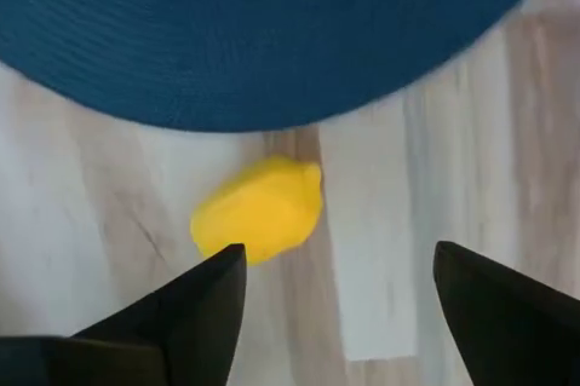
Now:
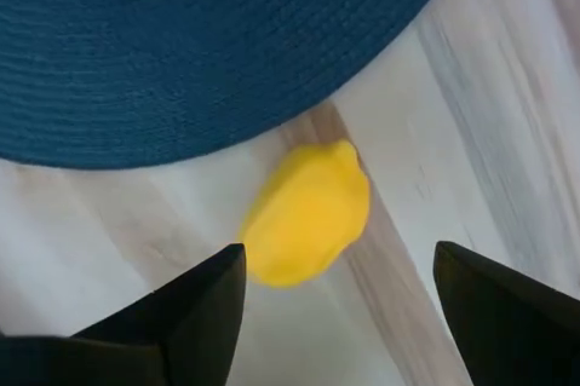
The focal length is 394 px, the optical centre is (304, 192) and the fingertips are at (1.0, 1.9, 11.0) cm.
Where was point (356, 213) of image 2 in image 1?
[304, 224]
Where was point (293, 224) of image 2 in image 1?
[249, 215]
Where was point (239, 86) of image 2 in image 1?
[246, 86]
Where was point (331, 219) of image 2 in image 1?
[281, 221]
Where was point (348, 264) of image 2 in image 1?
[281, 265]
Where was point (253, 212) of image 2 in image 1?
[219, 194]
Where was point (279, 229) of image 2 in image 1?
[235, 215]
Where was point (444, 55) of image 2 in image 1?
[419, 127]
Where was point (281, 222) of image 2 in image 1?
[239, 209]
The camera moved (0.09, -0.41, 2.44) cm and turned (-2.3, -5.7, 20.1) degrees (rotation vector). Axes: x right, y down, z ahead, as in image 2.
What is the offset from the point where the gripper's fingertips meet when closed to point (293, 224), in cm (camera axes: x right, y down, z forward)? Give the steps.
Same point in image 1: (249, 215)
Lens distortion: small
With the camera's turn undone = (249, 215) rotated by (2.3, 5.7, -20.1) degrees = (296, 210)
Parallax in y = 210 - 224 = -14 px
Pixels from centre = 210 - 192 = 18 px
Depth = (focal length * move down - pixels from centre * move ahead) / parallax = (394 * (-0.41) - 18 * 2.44) / (-14) = (-161.54 - 43.92) / (-14) = -205.46 / (-14) = 14.7 cm
Right of the camera = (x - centre x) * depth / focal length = (293 - 304) * 14.7 / 394 = -0.4 cm
Down from the camera = (y - centre y) * depth / focal length = (224 - 192) * 14.7 / 394 = 1.2 cm
Offset = (right, down, depth) - fingertips = (-0.4, 1.2, 14.7) - (1.0, 1.9, 11.0) = (-1.4, -0.7, 3.7) cm
Between the fingers? no
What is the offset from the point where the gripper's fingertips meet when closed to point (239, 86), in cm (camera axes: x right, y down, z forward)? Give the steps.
Same point in image 1: (246, 86)
Lens distortion: small
With the camera's turn undone = (246, 86) rotated by (2.3, 5.7, -20.1) degrees = (249, 90)
Parallax in x = 249 - 239 = 10 px
Pixels from centre = 249 - 304 = -55 px
Depth = (focal length * move right - pixels from centre * move ahead) / parallax = (394 * 0.09 - (-55) * 2.44) / 10 = (35.46 - (-134.2)) / 10 = 169.66 / 10 = 17.0 cm
Right of the camera = (x - centre x) * depth / focal length = (239 - 304) * 17.0 / 394 = -2.8 cm
Down from the camera = (y - centre y) * depth / focal length = (86 - 192) * 17.0 / 394 = -4.6 cm
Offset = (right, down, depth) - fingertips = (-2.8, -4.6, 17.0) - (1.0, 1.9, 11.0) = (-3.8, -6.5, 6.0) cm
Between the fingers? no
